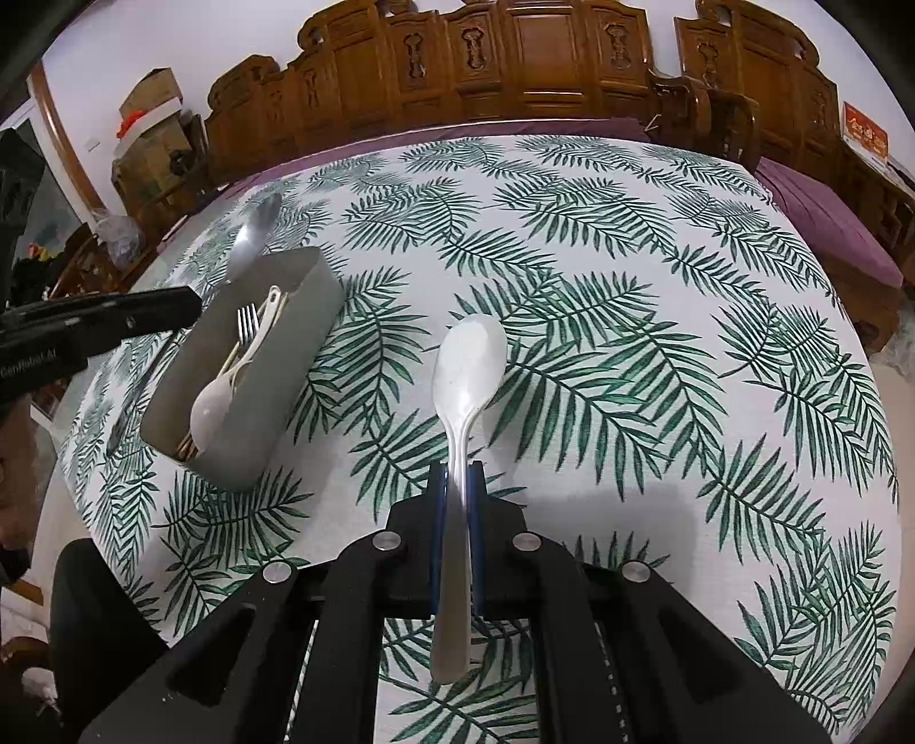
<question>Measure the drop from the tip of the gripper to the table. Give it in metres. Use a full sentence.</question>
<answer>To bring its tips level with the table, the hand must descend 0.062m.</answer>
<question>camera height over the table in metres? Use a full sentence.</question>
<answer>The camera is 0.188m above the table.</answer>
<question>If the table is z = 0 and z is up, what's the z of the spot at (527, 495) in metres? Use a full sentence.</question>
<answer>The spot at (527, 495) is 0.000m above the table.</answer>
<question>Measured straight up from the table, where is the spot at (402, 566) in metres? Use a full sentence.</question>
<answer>Measured up from the table, the spot at (402, 566) is at 0.107m.</answer>
